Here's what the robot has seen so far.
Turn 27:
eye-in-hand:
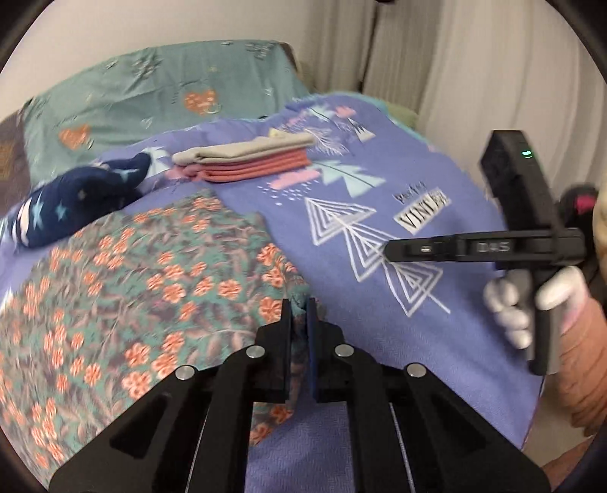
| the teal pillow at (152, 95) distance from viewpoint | 68.2 centimeters. |
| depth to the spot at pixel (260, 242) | 22.3 centimeters. |
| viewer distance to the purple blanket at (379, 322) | 19.0 centimeters. |
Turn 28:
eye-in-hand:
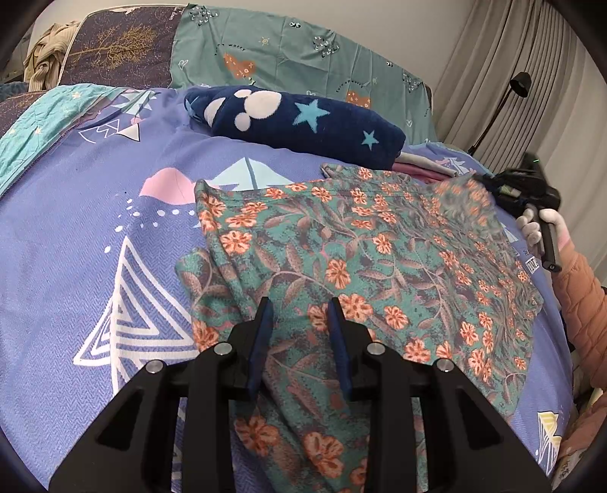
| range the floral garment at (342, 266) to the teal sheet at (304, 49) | 105.3 centimeters. |
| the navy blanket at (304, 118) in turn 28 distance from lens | 30.4 centimeters. |
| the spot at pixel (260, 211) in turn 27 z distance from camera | 28.7 centimeters. |
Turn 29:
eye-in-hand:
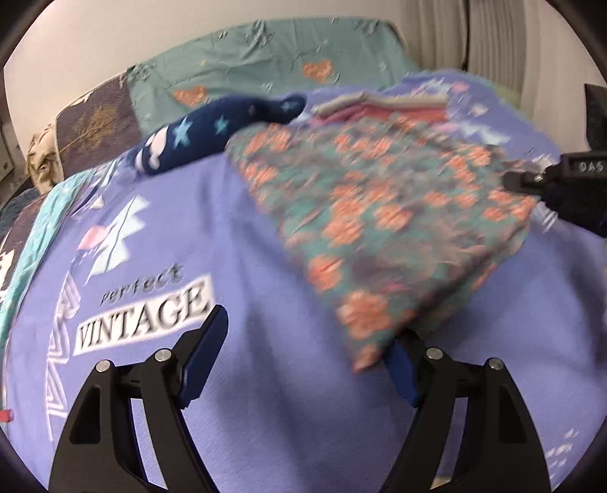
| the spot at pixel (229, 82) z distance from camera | 79.7 centimeters. |
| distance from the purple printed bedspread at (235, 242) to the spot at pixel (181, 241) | 5.8 centimeters. |
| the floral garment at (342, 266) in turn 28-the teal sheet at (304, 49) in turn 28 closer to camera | The floral garment. |
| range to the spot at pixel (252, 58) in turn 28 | 69.4 centimeters. |
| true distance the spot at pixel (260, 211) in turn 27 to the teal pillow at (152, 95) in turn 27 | 91.3 centimeters. |
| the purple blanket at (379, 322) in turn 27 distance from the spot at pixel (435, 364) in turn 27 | 6.6 centimeters. |
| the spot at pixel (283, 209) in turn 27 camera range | 29.3 centimeters. |
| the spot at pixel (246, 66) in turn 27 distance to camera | 88.5 centimeters. |
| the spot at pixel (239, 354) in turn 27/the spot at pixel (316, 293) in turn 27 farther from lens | The spot at pixel (316, 293) in turn 27. |
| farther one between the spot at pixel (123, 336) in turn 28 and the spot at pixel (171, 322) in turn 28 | The spot at pixel (171, 322) in turn 28. |
